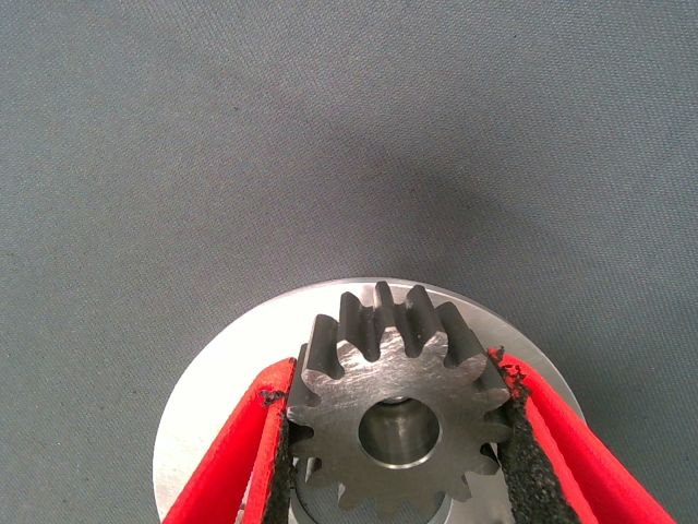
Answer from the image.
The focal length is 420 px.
Along the camera's viewing axis, point (644, 394) is 131mm out.
The distance between the lens and point (482, 384) is 75mm.
Point (576, 171) lies at roughly 117mm from the camera.
The z-distance from the camera to point (662, 260) is 122mm.
The nearer to the camera, of point (589, 501) and point (516, 221), is point (589, 501).
The 3D distance between point (589, 501) and point (482, 384) comes to 23mm.
The range from the camera to point (315, 390) is 73mm.
